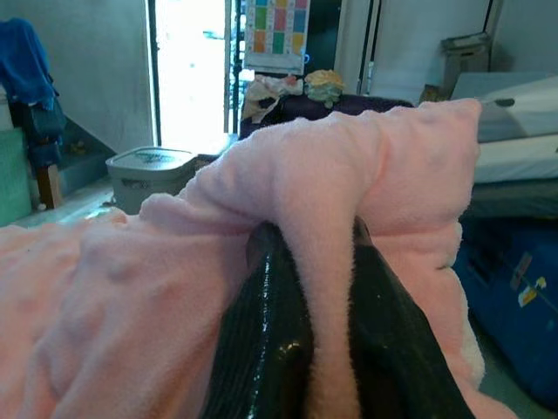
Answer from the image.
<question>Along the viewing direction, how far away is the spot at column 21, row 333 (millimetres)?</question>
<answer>125</answer>
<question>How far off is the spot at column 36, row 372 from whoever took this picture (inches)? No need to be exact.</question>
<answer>4</answer>
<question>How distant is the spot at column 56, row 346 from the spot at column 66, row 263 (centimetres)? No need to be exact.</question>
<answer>5</answer>
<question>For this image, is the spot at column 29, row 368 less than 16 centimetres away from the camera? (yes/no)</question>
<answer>yes</answer>
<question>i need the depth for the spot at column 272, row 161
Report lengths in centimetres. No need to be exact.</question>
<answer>9</answer>
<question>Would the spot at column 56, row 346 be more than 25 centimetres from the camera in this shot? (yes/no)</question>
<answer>no</answer>
